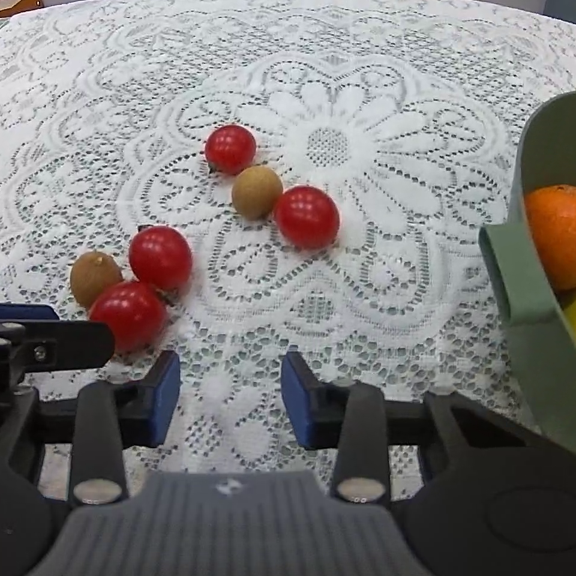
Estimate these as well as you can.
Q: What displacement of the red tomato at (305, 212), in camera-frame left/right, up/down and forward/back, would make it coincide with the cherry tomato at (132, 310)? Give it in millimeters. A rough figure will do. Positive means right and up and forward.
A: -77, -44, -21
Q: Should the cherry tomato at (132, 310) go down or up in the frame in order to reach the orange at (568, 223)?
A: up
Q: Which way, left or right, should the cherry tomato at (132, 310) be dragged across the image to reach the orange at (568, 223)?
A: right
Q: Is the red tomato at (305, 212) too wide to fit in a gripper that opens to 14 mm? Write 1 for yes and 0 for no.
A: 1
